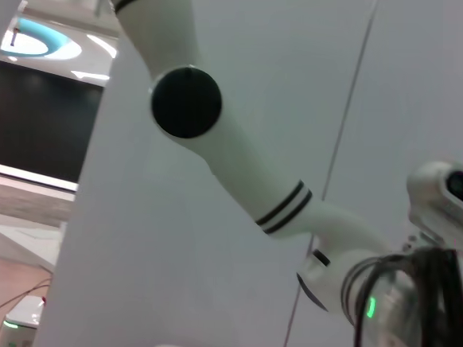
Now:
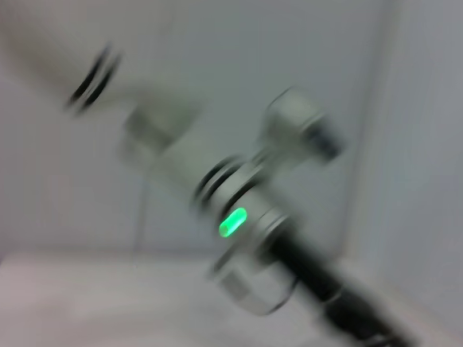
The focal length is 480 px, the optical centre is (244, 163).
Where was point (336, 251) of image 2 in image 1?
out of view
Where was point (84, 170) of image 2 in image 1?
[248, 267]
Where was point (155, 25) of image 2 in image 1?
[339, 139]
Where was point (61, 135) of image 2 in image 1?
[235, 230]
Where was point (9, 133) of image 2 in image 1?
[192, 220]
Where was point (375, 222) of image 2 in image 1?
out of view
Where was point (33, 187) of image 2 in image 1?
[200, 274]
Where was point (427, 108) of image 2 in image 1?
out of view
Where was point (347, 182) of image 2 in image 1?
out of view
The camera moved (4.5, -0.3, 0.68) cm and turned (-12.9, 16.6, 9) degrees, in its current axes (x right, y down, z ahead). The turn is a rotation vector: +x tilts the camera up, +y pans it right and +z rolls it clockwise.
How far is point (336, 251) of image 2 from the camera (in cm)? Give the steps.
Match in image 1: out of view, so can't triangulate
Estimated depth: about 95.6 cm
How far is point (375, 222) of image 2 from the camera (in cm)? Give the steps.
Match in image 1: out of view, so can't triangulate
Estimated depth: about 87.5 cm
